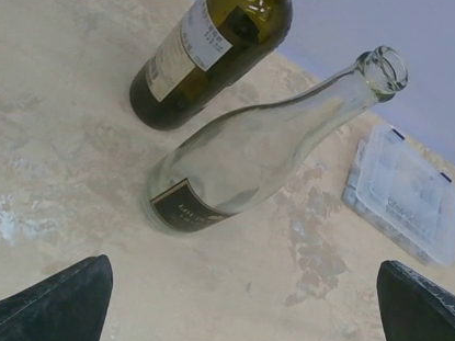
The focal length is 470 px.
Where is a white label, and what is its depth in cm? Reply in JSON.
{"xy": [207, 44], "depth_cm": 38.8}
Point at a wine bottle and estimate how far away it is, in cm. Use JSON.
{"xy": [232, 26], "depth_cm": 37.2}
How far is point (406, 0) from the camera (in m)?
0.577
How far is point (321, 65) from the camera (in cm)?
69.4
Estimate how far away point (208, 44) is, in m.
0.388
